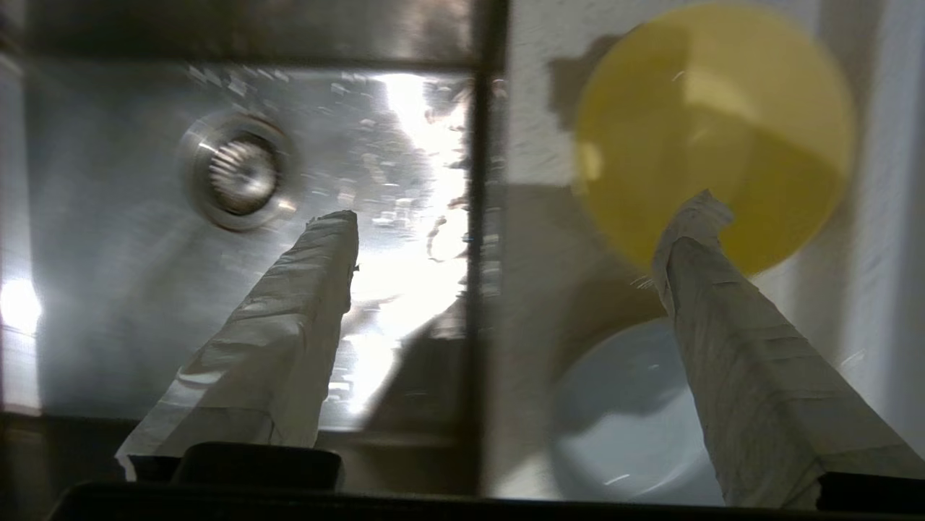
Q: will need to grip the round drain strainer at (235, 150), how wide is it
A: 11.7 centimeters
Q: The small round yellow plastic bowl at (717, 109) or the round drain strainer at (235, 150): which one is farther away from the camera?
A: the round drain strainer
